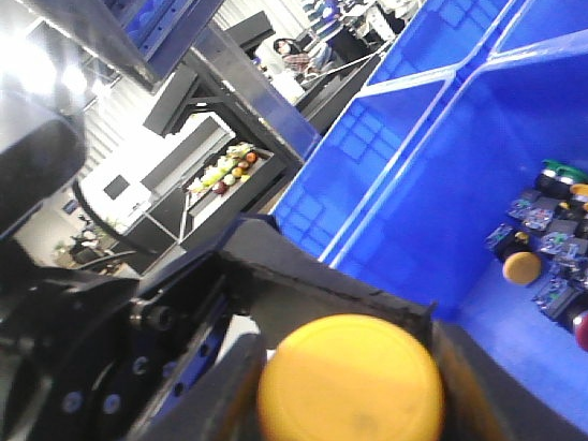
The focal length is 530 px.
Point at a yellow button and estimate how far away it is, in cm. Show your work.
Position in the image: (351, 392)
Edge pixels: (258, 402), (442, 402)
Size in pixels = 442 - 258 = 184 px
Real size ≈ 3.4 cm
Depth = focal length * real size / size in pixels = 530 * 3.4 / 184 = 9.8 cm
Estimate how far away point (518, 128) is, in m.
0.598
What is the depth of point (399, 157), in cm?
62.5
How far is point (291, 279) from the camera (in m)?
0.166
